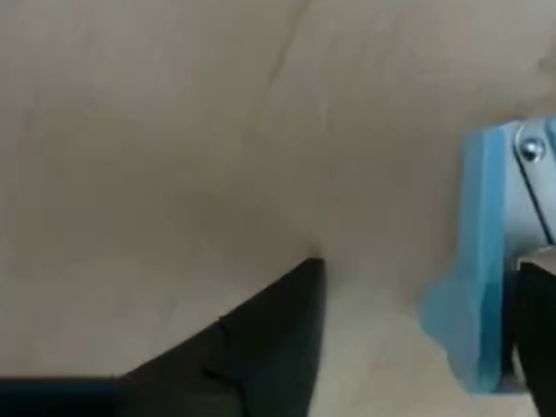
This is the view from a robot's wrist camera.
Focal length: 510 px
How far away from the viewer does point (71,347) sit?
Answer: About 0.112 m
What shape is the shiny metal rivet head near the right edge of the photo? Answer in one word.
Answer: round
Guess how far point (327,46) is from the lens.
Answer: About 0.094 m
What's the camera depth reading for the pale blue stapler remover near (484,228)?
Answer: About 0.089 m
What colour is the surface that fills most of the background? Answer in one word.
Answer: beige
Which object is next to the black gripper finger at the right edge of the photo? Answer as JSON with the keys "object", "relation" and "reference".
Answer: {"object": "blue and metal tool", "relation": "next to", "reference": "black gripper finger at the right edge"}
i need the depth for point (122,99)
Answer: About 0.095 m
